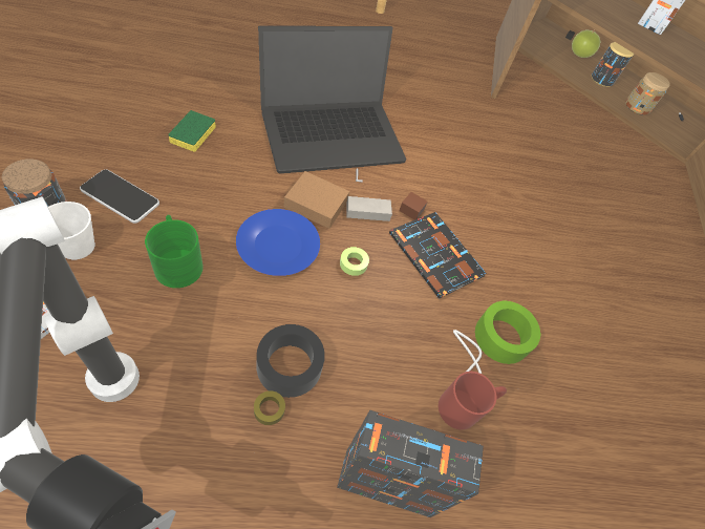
How much is the distance from the cup at (72, 224) to the sponge at (192, 130)? No need to be exact.
=> Roughly 340 mm in a straight line.
Depth estimate for the sponge at (192, 130), please. No need to be exact.
=> Roughly 1115 mm.
What distance is the mug at (471, 397) from the camera at? No need to be exact.
=> The camera is 876 mm from the mug at (471, 397).
